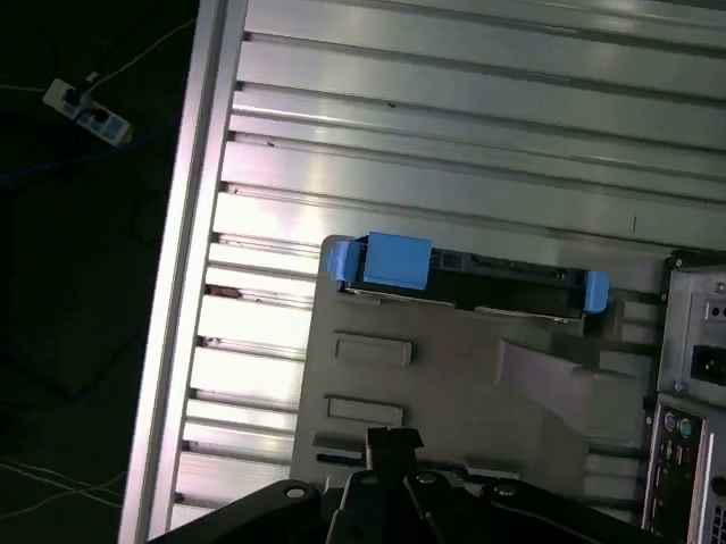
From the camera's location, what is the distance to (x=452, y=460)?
0.329 metres

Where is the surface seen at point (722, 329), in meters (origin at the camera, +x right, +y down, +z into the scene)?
(0.245, 0.040, 0.305)

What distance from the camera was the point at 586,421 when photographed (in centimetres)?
19.6

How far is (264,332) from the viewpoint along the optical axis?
1.117ft

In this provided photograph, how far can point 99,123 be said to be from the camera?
1.141 m

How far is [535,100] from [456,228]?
0.387ft

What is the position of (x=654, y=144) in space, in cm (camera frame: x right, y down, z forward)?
(22.7, -9.9, 34.8)

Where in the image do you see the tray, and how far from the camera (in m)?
(455, 386), 0.330 m

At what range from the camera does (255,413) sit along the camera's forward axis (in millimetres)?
338

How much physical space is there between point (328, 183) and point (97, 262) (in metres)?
1.036

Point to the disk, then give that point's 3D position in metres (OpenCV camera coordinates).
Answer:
[478,283], at (0.048, 0.005, 0.188)

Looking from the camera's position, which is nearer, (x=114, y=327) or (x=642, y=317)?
(x=642, y=317)

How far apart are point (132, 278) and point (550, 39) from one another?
1104 millimetres

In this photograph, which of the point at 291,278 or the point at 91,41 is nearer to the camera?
the point at 291,278

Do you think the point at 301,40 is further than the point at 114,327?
No

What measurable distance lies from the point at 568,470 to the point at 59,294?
1.238 metres

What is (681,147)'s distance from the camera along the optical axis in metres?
0.349

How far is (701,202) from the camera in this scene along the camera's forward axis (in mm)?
349

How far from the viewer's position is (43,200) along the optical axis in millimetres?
1148
